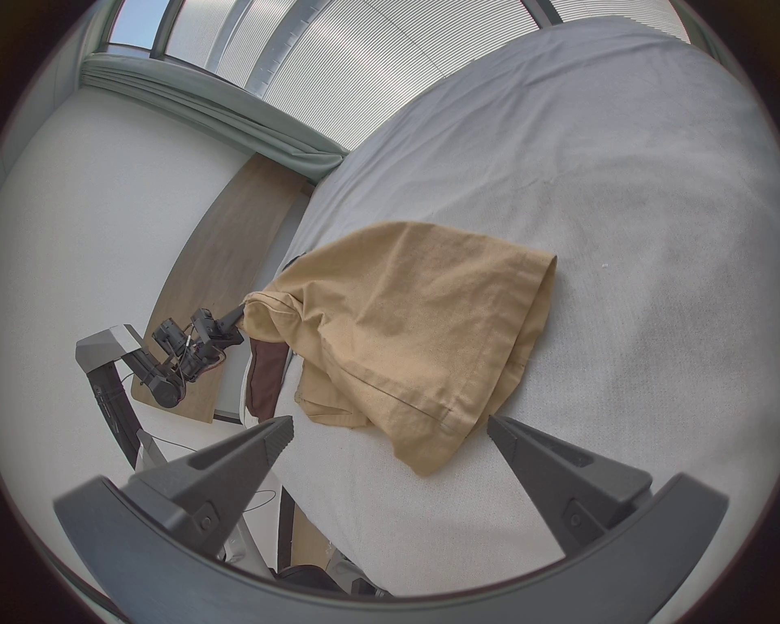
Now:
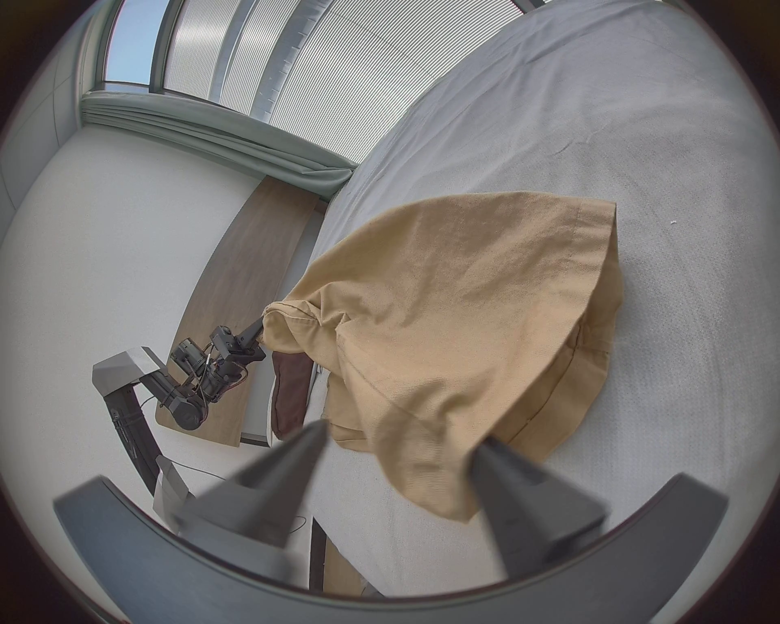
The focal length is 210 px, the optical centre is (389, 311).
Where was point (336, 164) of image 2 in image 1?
[327, 149]
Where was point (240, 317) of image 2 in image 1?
[218, 295]
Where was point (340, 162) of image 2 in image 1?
[332, 147]
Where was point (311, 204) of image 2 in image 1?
[298, 185]
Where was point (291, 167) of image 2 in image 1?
[281, 147]
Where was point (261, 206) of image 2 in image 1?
[247, 183]
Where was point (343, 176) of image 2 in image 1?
[333, 161]
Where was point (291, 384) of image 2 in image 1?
[267, 364]
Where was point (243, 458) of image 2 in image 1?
[213, 436]
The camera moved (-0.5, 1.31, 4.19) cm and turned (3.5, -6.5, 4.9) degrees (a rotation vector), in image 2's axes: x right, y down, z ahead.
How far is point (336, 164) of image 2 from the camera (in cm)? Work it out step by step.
Same point in image 1: (327, 149)
Lens distortion: too large to triangulate
Estimated depth: about 106.8 cm
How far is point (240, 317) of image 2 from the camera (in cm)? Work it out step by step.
Same point in image 1: (218, 295)
Lens distortion: too large to triangulate
Estimated depth: about 84.8 cm
